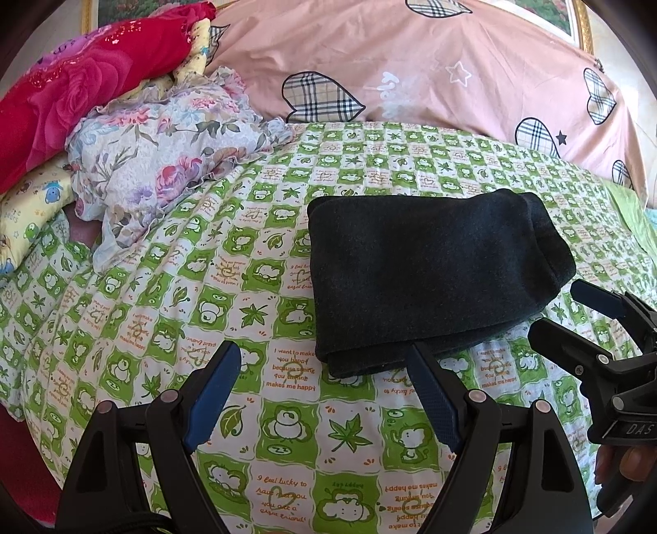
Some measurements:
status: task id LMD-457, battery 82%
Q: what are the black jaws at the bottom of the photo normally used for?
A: gripping and picking things up
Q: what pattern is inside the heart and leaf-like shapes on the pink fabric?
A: a plaid check
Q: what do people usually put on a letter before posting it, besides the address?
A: a postage stamp
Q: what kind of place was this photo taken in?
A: it looks like a bed with colourful bedding piled around it.
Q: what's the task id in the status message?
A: LMD-457
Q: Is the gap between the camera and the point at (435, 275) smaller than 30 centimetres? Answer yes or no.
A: Yes.
